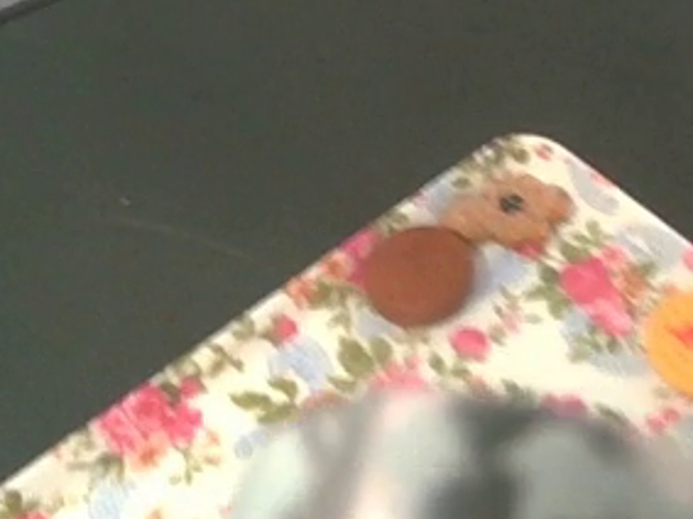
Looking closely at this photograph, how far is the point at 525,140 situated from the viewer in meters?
0.475

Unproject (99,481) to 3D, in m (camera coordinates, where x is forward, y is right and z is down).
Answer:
(0.419, -0.089, 0.081)

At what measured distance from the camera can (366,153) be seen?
0.504 meters

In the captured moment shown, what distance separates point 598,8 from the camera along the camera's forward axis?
545mm

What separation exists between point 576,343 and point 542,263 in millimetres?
43

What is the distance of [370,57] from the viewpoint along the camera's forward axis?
54.2cm

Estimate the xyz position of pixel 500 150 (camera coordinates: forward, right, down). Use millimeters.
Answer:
(474, 70, -49)

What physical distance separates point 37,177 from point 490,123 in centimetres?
21.3

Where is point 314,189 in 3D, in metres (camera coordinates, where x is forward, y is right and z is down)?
(0.493, -0.013, -0.033)

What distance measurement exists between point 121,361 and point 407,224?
12.9 centimetres

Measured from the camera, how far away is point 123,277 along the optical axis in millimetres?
478

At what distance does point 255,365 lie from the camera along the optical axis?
1.437 feet

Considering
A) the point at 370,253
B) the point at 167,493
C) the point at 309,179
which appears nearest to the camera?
the point at 167,493

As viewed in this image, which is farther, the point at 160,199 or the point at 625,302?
the point at 160,199

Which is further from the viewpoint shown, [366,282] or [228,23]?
[228,23]

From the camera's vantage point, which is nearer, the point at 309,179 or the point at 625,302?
the point at 625,302

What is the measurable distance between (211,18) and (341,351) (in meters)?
0.226

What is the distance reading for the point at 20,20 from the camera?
1.940ft

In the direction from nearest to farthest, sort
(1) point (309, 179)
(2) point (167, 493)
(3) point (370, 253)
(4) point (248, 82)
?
(2) point (167, 493) → (3) point (370, 253) → (1) point (309, 179) → (4) point (248, 82)

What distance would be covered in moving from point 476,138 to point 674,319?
0.463 ft

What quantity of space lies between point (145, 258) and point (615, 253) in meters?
0.204

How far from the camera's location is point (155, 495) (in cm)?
41.2

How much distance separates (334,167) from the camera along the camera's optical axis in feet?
1.641
